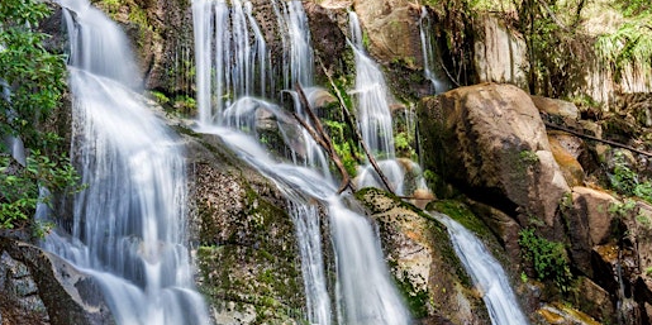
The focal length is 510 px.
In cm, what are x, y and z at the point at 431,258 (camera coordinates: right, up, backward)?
(120, -110, -580)

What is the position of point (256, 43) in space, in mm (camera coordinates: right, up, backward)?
(-1305, 2229, -9488)

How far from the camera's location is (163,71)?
8603 mm

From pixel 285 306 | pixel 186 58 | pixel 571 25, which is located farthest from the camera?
pixel 571 25

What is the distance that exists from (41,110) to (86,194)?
3.57 ft

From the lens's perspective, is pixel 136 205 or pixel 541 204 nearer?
pixel 136 205

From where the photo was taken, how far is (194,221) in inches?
203

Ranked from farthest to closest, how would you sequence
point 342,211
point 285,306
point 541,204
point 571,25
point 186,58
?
point 571,25
point 186,58
point 541,204
point 342,211
point 285,306

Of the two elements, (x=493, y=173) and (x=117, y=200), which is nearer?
(x=117, y=200)

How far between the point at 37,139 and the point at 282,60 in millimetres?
5649

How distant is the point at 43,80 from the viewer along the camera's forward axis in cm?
423

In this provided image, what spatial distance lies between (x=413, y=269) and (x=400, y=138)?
170 inches

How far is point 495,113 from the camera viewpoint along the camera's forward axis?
7.82 meters

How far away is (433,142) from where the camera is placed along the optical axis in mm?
8672

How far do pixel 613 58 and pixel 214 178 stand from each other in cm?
1083

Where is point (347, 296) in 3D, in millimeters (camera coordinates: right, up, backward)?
(228, -1427, -5406)

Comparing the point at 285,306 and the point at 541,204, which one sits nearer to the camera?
the point at 285,306

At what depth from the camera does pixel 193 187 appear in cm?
534

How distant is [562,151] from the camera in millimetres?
8558

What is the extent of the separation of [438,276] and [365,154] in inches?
150

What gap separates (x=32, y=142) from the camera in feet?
15.3

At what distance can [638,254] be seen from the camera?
697cm

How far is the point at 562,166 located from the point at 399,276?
4.04 meters
